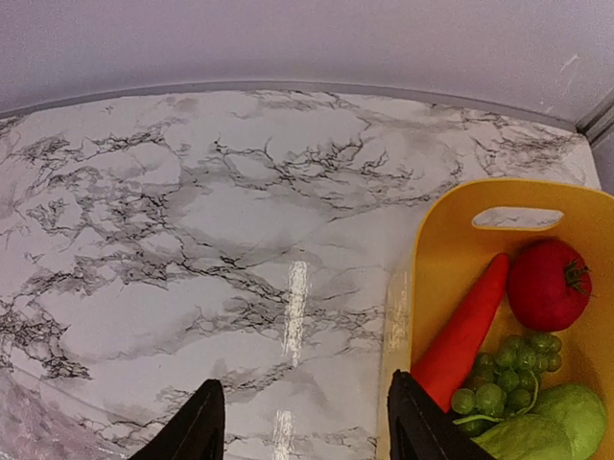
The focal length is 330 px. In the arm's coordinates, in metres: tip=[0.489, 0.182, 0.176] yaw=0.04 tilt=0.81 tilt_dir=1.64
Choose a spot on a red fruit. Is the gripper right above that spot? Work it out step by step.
Red fruit: at (549, 282)
Where the gripper would land: (308, 365)
Offset right in the image ≈ 0.183 m
Offset up in the image ≈ 0.044 m
Image right, in the arm's axes = (cos(yaw), sin(yaw)) = (cos(0.04), sin(0.04)) = (0.999, 0.040)
Image up, in the arm's axes = (-sin(yaw), cos(yaw)) = (-0.040, 0.999)
Move = offset right · image right + offset up · image up = 0.183 · (0.999, 0.040) + 0.044 · (-0.040, 0.999) = (0.181, 0.051) m
Goal = tip + move = (0.489, 0.182) + (0.181, 0.051) = (0.670, 0.233) m
Length of the move = √(0.181² + 0.051²) = 0.188 m
Lined up (within 0.02 m)? 0.188 ≥ 0.02, so no
